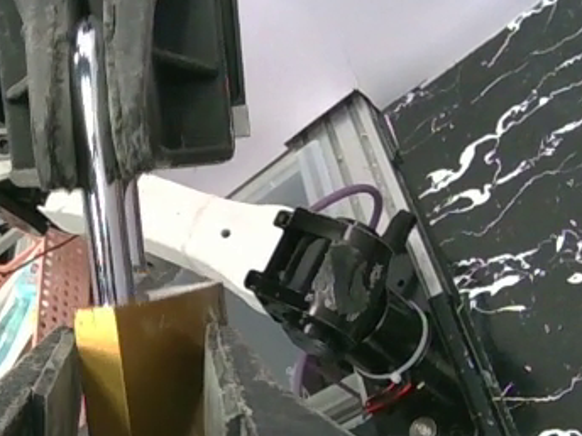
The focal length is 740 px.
**Question:** Relative to the camera, is point (224, 377) farther off than point (442, 98)? Answer in JSON.
**Answer:** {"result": false}

**Question:** Let me know how far beyond point (219, 414) point (181, 12) sits along the viewing direction. Give it in meters. Answer in JSON.
**Answer:** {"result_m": 0.072}

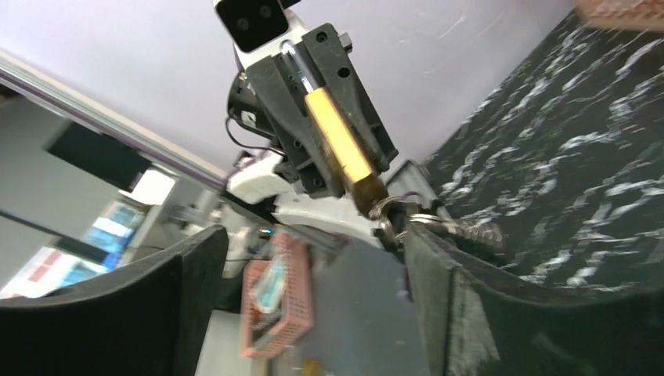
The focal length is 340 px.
**Question:** Relative to the camera, is point (534, 37) farther off than point (270, 88)? Answer in JSON.
**Answer:** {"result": true}

**Question:** Let me know how far beyond point (291, 169) point (263, 202) sits along the viewing direction. Give it in meters. Answer in JSON.
**Answer:** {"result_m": 0.200}

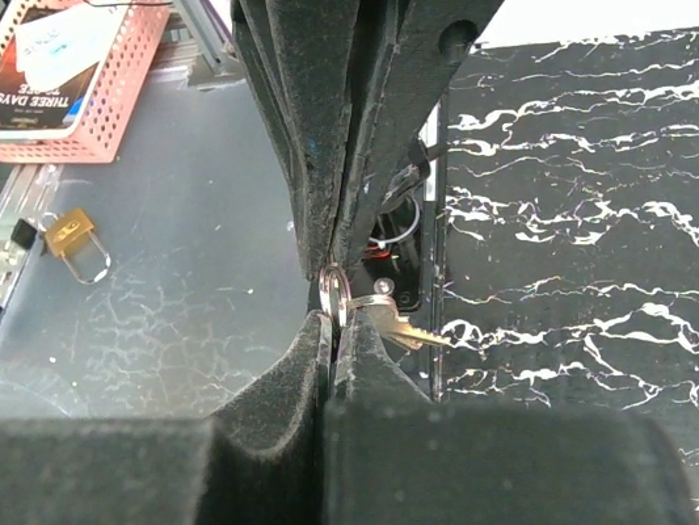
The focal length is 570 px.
**Question:** Relative to the camera, is point (158, 105) farther off than point (213, 326)? Answer in JSON.
**Answer:** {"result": true}

**Question:** Let me know how far beyond point (323, 177) point (437, 305) sits along the viewing direction. Give it in meters. Answer in JSON.
**Answer:** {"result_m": 0.395}

